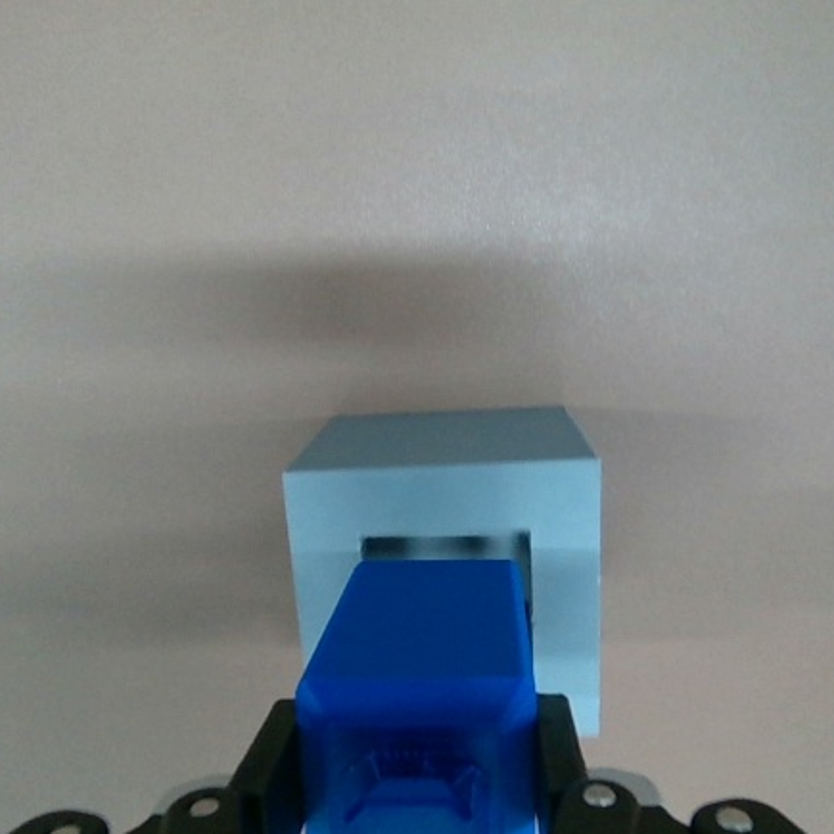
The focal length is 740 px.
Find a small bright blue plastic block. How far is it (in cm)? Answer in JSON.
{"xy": [418, 689], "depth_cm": 13.7}
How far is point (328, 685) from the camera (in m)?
0.136
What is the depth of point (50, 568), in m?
0.298
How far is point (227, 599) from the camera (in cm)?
30.1
